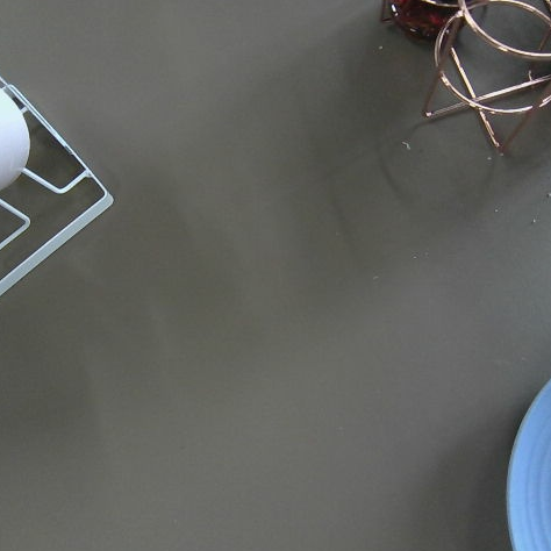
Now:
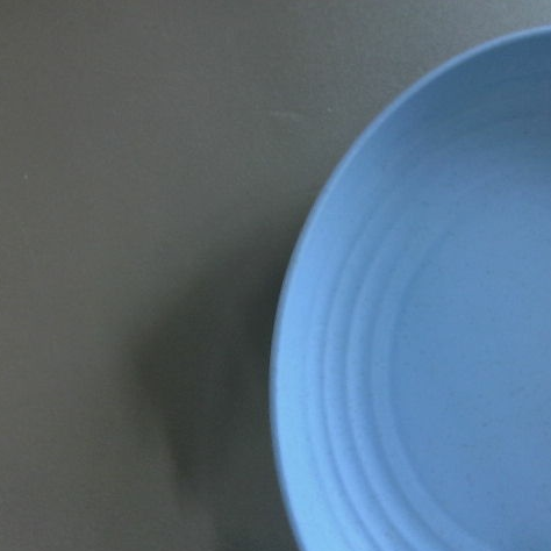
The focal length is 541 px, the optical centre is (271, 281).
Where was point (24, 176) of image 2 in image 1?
[377, 391]
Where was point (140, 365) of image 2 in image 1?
[431, 487]
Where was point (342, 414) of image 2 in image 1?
[538, 522]
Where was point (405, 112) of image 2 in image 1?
out of view
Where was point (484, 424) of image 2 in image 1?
out of view
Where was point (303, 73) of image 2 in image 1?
[510, 340]
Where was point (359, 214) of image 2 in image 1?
[545, 420]
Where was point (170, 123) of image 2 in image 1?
[443, 366]
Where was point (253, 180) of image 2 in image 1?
[486, 395]
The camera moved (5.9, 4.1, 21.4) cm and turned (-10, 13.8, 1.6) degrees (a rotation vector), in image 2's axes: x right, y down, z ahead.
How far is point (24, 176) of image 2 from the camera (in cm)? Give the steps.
Match in image 1: (377, 391)
Lens distortion: small
With the camera's turn undone = (377, 391) rotated by (10, -13.8, -1.6) degrees = (246, 293)
Parallax in x = 246 − 24 = 222 px
Pixels from centre = 246 − 271 = -25 px
Depth = (focal length × move right − pixels from centre × move ahead) ÷ parallax = (541 × 5.9 − (-25) × 21.4) ÷ 222 = (3191.9 − (-535)) ÷ 222 = 3726.9 ÷ 222 = 16.8 cm
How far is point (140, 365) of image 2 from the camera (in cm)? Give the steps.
Match in image 1: (431, 487)
Lens distortion: small
With the camera's turn undone = (431, 487) rotated by (10, -13.8, -1.6) degrees = (296, 376)
Parallax in x = 296 − 140 = 156 px
Pixels from centre = 296 − 271 = 25 px
Depth = (focal length × move right − pixels from centre × move ahead) ÷ parallax = (541 × 5.9 − 25 × 21.4) ÷ 156 = (3191.9 − 535) ÷ 156 = 2656.9 ÷ 156 = 17.0 cm
